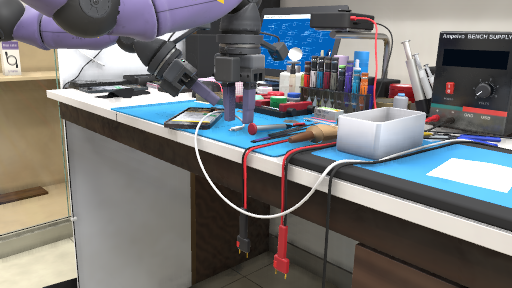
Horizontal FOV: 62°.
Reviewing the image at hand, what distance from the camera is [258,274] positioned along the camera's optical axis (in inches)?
67.29

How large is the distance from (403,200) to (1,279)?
1.717 metres

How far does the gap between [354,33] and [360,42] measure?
474 mm

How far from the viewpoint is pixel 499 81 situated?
26.09 inches

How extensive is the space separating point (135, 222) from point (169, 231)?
0.146 meters

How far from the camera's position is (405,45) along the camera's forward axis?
81.2 centimetres

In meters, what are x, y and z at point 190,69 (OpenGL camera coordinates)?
(-0.115, 0.131, -0.750)

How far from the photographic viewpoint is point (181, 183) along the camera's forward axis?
1491mm

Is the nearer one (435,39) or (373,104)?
(373,104)

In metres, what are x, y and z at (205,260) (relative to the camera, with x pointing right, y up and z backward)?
(-0.195, -0.450, -1.644)

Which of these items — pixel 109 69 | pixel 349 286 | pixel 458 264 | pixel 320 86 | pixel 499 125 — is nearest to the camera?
pixel 458 264

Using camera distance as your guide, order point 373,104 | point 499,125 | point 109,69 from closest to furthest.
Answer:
point 499,125
point 373,104
point 109,69

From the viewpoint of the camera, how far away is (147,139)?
0.799 meters

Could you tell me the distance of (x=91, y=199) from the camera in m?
1.271

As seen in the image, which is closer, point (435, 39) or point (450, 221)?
point (450, 221)

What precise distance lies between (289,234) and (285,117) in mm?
1115

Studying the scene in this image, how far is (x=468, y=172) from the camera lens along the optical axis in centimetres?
45.2

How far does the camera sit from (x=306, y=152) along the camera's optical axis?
51.9 cm

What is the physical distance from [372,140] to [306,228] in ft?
4.245

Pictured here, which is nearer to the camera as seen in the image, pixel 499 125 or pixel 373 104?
pixel 499 125

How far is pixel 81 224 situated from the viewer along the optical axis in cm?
126.4

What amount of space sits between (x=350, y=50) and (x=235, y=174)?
97.4cm

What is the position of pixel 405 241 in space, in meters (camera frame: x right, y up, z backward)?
(0.154, -0.100, -0.438)
